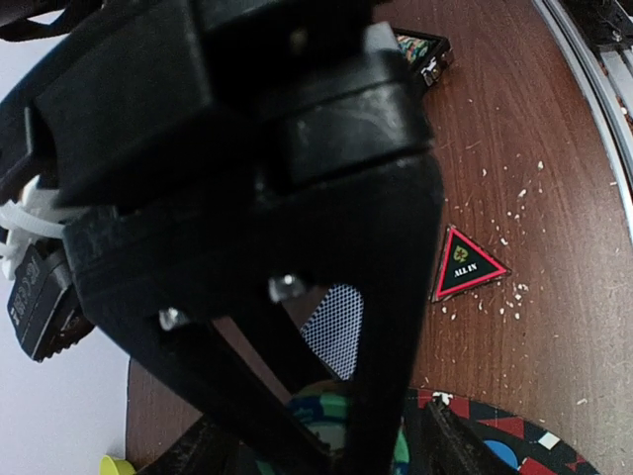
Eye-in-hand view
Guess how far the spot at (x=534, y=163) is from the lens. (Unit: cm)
24.9 cm
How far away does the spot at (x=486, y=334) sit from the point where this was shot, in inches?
9.2 in
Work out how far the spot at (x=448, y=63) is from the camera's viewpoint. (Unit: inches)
12.9 in
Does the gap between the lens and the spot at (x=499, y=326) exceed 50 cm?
no
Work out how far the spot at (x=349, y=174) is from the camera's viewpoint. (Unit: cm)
4.0 cm
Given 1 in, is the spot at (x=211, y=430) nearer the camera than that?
no
